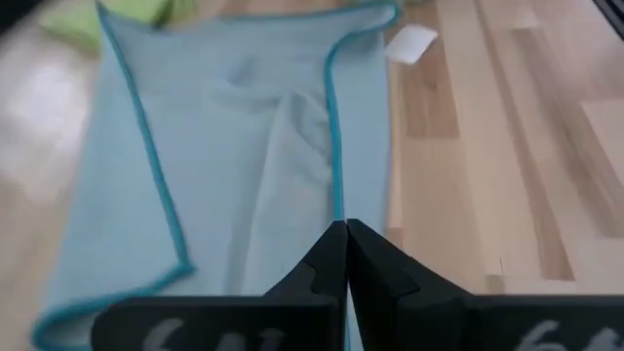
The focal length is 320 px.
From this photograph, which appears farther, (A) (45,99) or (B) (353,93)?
(A) (45,99)

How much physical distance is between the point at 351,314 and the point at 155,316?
0.501ft

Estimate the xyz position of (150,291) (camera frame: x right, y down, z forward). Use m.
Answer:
(-0.102, 0.070, 0.195)

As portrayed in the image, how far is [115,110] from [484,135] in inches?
13.19

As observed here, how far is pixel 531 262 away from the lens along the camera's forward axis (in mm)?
174

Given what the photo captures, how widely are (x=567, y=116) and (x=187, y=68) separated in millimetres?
349

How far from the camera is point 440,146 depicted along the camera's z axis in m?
0.23

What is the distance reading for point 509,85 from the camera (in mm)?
258

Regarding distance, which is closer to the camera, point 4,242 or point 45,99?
point 4,242

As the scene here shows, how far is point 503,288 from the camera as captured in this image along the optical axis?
0.17 m

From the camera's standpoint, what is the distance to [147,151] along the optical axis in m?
0.27

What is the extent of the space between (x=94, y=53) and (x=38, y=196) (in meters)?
0.22

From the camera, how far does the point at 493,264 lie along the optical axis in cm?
17.7

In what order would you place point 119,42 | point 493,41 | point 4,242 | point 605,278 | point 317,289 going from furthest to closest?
point 119,42, point 493,41, point 4,242, point 605,278, point 317,289

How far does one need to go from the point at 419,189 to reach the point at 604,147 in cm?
12.8

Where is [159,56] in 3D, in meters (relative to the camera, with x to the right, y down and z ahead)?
(-0.180, -0.142, 0.363)

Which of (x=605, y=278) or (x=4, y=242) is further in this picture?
(x=4, y=242)

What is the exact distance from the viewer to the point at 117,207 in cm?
23.8

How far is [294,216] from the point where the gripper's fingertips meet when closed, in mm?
106

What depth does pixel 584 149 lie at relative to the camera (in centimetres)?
21.3

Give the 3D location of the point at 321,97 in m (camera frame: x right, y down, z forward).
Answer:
(0.006, -0.072, 0.280)

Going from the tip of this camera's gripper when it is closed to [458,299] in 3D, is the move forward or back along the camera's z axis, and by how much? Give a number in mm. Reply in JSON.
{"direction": "back", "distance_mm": 72}

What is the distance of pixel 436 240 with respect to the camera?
0.19 metres

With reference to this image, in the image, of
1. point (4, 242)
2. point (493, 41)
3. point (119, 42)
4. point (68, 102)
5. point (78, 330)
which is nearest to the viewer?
point (78, 330)

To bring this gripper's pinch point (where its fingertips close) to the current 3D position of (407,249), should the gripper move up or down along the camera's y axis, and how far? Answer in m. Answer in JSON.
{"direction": "down", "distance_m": 0.023}

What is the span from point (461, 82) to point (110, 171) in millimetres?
305

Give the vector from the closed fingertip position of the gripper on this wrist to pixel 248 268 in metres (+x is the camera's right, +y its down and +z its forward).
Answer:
(-0.051, 0.036, 0.086)
